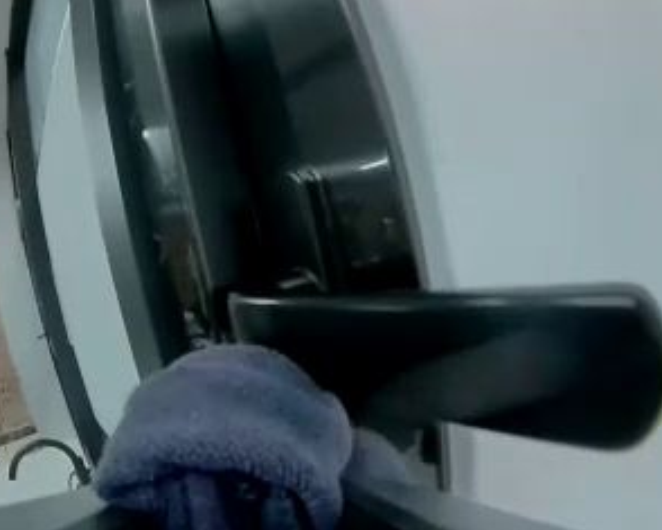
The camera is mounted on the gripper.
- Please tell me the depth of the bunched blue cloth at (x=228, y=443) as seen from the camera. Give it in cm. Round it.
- Roughly 7 cm.
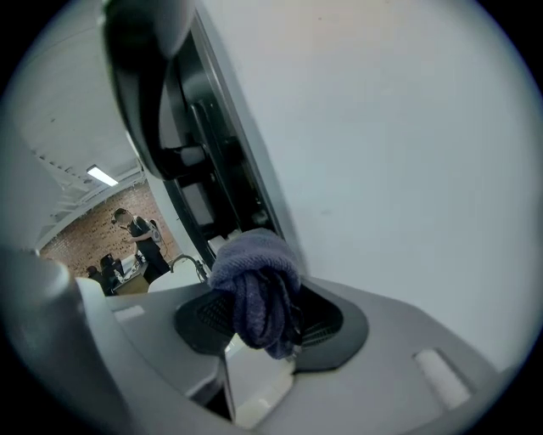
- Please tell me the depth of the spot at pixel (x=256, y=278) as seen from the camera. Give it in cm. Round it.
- Roughly 8 cm.
